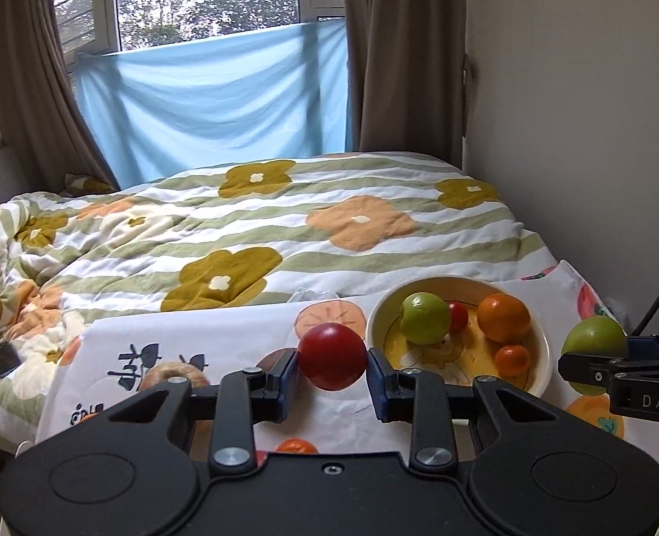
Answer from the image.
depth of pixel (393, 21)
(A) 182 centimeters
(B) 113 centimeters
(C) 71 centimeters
(B) 113 centimeters
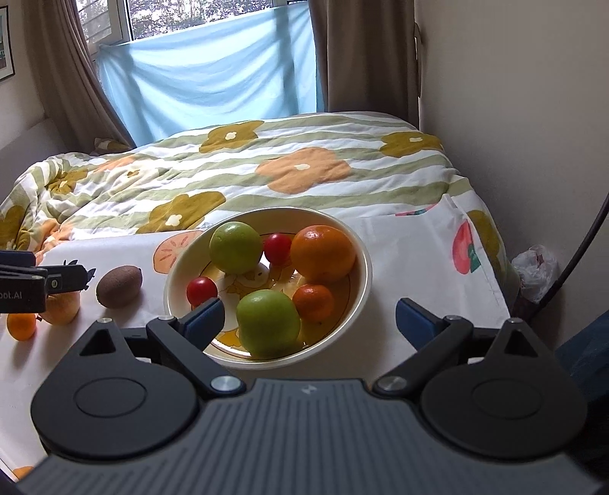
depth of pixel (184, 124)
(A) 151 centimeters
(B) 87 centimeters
(A) 151 centimeters
